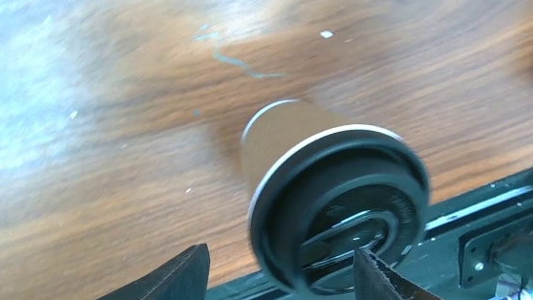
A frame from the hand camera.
lateral correction for the black lid at [352, 191]	right
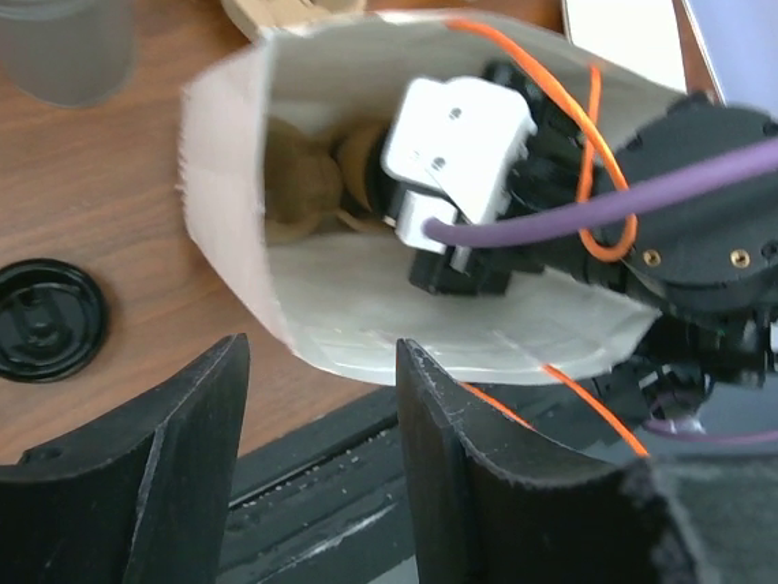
lateral correction for the black lid at [36, 318]	left
